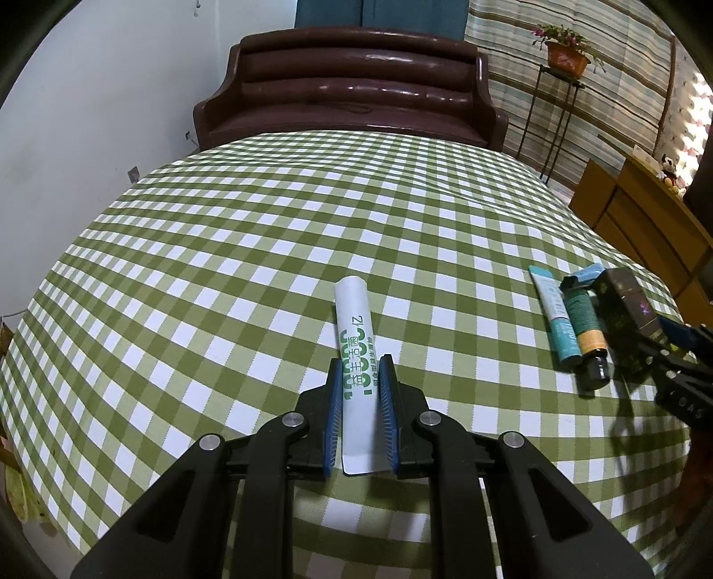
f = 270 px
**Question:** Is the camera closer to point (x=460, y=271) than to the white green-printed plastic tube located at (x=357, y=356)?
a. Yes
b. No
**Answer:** b

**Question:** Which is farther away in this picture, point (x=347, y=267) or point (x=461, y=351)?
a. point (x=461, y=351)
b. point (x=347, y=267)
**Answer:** b

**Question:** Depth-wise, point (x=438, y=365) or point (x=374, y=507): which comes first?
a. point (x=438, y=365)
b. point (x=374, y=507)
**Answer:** b

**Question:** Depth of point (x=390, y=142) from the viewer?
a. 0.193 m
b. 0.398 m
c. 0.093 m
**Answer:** b

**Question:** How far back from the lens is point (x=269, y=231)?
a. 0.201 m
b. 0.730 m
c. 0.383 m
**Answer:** a

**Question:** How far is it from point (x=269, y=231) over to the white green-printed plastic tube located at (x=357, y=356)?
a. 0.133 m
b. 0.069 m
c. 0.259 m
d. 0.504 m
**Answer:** a

